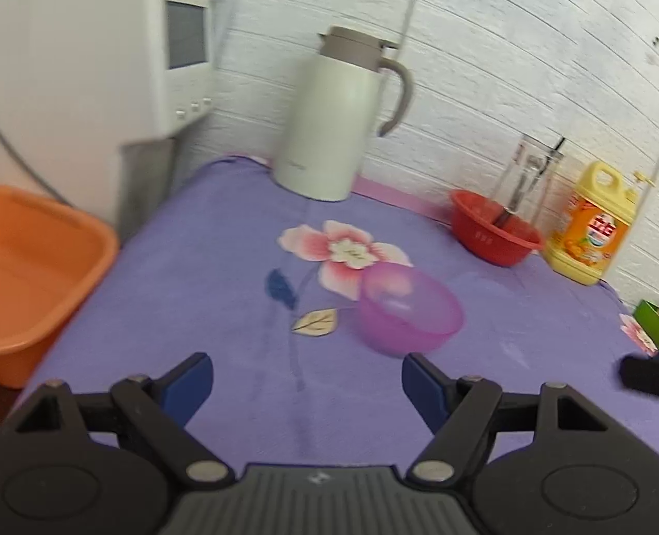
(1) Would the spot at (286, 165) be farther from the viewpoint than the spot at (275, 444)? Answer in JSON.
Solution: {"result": true}
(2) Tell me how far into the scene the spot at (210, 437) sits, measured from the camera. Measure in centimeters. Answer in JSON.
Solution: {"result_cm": 20.9}
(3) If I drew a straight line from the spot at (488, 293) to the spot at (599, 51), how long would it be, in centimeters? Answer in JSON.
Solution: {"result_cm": 56.4}
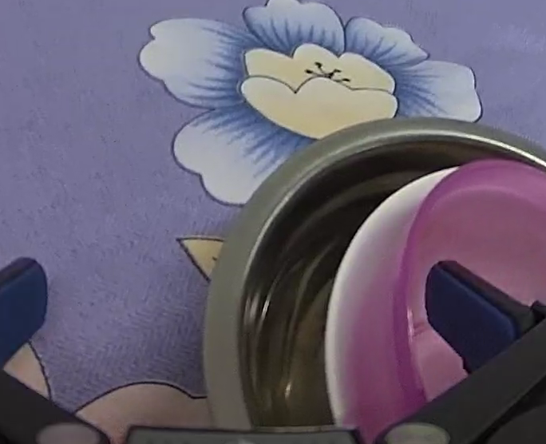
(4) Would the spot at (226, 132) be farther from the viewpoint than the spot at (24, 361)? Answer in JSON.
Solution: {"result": true}
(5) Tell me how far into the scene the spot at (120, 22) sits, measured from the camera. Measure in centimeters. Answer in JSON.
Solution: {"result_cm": 23.9}
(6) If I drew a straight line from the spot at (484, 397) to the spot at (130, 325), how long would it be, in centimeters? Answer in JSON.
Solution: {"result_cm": 11.7}
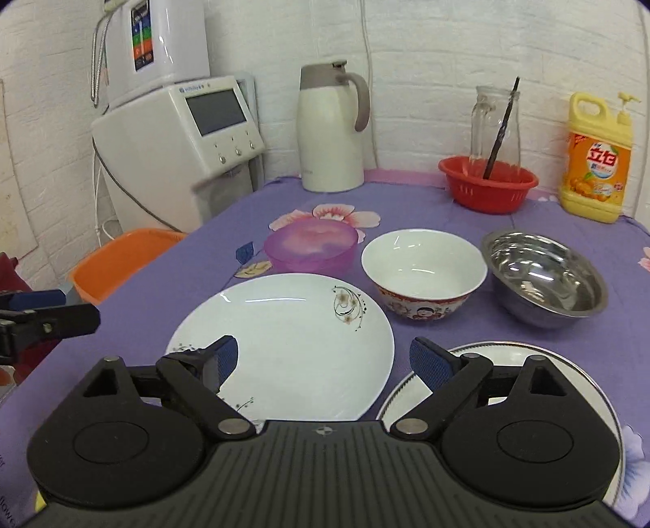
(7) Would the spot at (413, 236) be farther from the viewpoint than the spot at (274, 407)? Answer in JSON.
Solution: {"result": true}
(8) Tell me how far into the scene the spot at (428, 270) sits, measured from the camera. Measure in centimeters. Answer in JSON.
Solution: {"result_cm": 29.9}
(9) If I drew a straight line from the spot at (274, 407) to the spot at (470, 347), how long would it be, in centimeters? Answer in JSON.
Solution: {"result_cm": 15.0}
